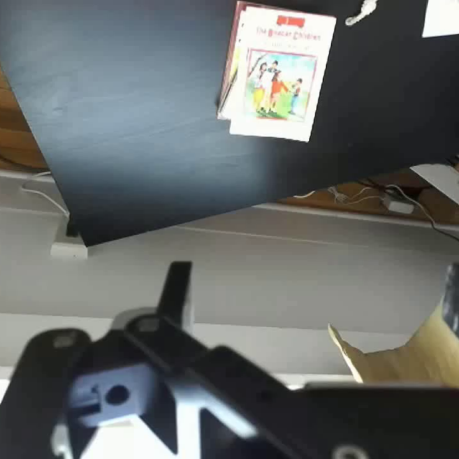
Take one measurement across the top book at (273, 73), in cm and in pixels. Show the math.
Real size ~ 15.5 cm
Edges: (226, 65), (322, 82)
Apparent size = sqrt((322 - 226)**2 + (82 - 65)**2) = 97 px
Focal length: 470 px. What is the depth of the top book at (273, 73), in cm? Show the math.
Depth = focal length * real size / apparent size = 470 * 15.5 / 97 = 75.1 cm
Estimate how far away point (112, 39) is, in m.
0.706
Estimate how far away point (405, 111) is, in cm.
84.3
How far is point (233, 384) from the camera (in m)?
0.087
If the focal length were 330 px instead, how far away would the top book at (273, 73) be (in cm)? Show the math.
Depth = focal length * real size / apparent size = 330 * 15.5 / 97 = 52.7 cm
